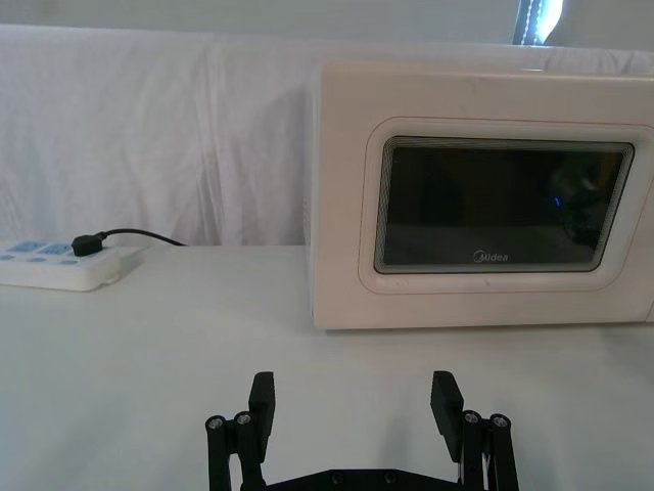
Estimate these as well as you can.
The estimated depth of point [341, 72] from the camera is 300mm.
The distance from the camera to point [141, 90] comes out to 587mm.
Along the camera's viewing axis, point [35, 250] is 495mm out.
The distance between the lens and point [231, 64] is 591mm.
Seen from the camera, point [328, 145] lies at a depth of 320mm.
When point [332, 57] and point [78, 427] are compared by distance to the camera, the closer is point [78, 427].
